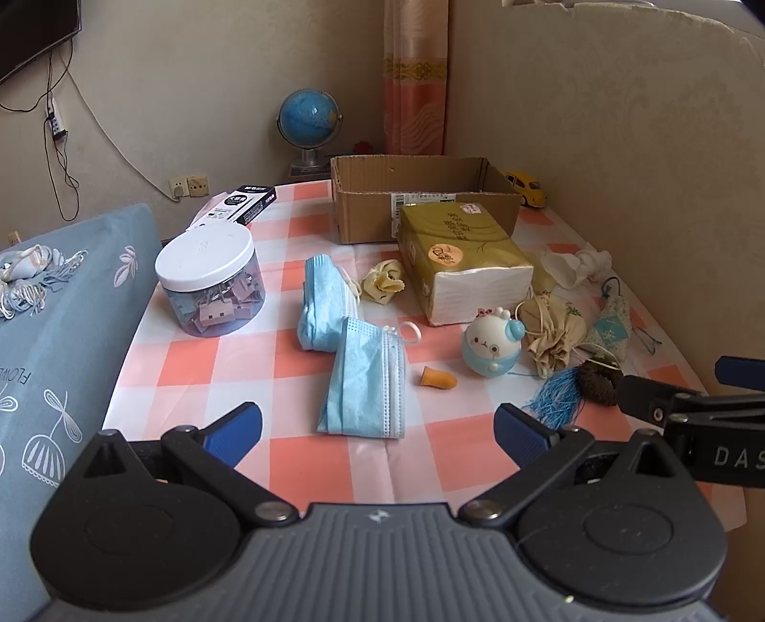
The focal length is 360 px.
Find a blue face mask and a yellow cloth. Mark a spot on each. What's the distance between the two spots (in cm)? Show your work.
Blue face mask: at (367, 389), depth ≈ 23.7 cm
Yellow cloth: at (381, 282), depth ≈ 31.6 cm
Offset in the image plane ≈ 8.1 cm
Depth offset = 31.6 − 23.7 = 7.9 cm
Total distance = √(offset in the image plane² + depth offset²) = √(8.1² + 7.9²) = 11.3 cm
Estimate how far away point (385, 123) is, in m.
0.998
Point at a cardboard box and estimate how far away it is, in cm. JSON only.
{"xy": [367, 184], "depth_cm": 49.2}
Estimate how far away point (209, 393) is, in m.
0.266
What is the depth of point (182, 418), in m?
0.247
